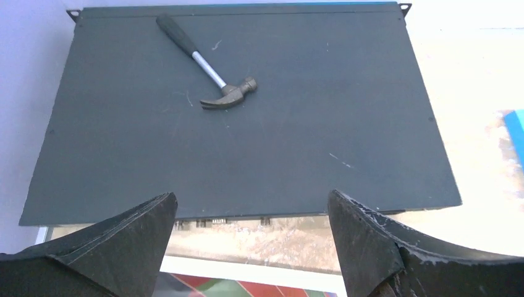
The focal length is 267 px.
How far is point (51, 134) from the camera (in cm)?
28.6
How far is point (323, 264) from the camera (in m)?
0.284
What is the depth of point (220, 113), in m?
0.300
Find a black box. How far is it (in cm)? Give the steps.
Location: (247, 137)
Edges: (50, 117), (429, 101)
Apparent size = sqrt((429 - 50)^2 + (117 - 101)^2) = 379 px
Actual size: about 43.5 cm
Distance from the camera = focal length * actual size / apparent size = 267 * 43.5 / 379 = 30.6 cm
